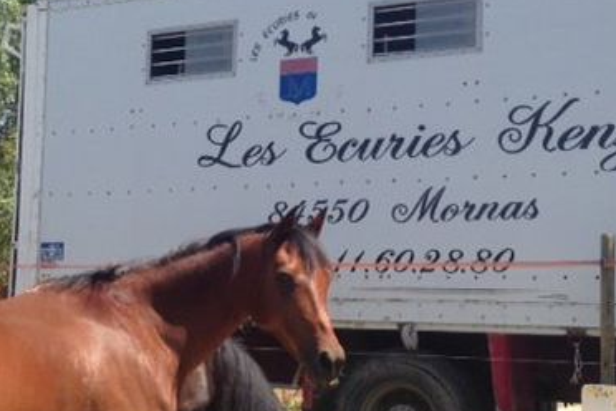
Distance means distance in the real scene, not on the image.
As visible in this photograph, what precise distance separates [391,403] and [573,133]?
2.37 meters

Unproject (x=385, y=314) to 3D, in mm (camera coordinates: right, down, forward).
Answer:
(535, 754, 7381)

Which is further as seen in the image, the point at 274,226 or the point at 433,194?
the point at 433,194

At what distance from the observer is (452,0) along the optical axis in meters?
7.41

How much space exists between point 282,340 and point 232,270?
13.9 inches

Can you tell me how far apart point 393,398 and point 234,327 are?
11.6 feet

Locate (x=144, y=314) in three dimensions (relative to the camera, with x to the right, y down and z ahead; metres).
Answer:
(-0.67, 0.44, 4.32)

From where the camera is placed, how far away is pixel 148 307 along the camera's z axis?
4.35m

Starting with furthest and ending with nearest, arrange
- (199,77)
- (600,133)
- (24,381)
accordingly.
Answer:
(199,77) → (600,133) → (24,381)

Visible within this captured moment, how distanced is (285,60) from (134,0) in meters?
1.47

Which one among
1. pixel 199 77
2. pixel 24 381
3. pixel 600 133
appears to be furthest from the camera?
pixel 199 77

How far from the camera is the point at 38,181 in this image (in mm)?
8585

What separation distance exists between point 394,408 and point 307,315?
3750 mm

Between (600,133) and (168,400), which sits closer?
(168,400)

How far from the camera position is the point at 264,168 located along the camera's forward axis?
7834mm

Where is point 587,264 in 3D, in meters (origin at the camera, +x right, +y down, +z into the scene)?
(1.74, 0.37, 6.65)

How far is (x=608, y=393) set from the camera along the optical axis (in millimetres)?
6096

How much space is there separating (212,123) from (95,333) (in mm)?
4131

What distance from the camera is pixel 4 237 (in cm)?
1700

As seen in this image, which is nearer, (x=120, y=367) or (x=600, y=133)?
(x=120, y=367)

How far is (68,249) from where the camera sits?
8.40 metres

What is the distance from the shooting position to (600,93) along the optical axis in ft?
22.6

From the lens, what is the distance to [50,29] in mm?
8772
